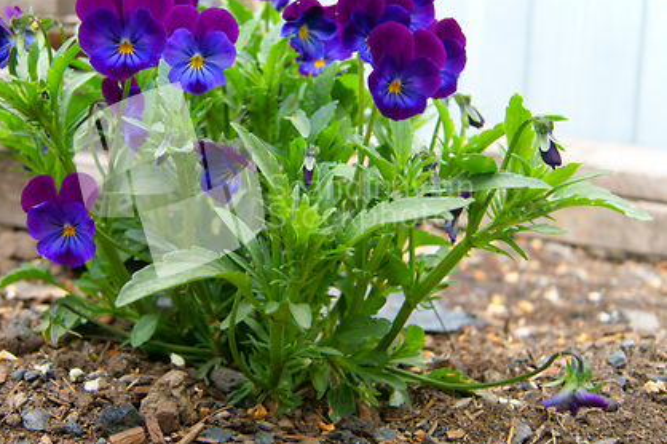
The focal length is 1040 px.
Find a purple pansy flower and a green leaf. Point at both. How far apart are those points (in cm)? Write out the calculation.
Purple pansy flower: at (123, 24), depth ≈ 36.0 cm
Green leaf: at (398, 214), depth ≈ 33.7 cm
Difference in the image plane ≈ 11.3 cm
Depth difference = 36.0 − 33.7 = 2.3 cm
Total distance = √(difference in the image plane² + depth difference²) = √(11.3² + 2.3²) = 11.5 cm
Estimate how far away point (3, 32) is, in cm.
40.0
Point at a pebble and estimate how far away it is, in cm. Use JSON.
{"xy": [118, 419], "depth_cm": 39.0}
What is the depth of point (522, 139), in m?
0.386
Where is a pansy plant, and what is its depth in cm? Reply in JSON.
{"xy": [268, 174], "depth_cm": 35.8}
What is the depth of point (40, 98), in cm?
37.7
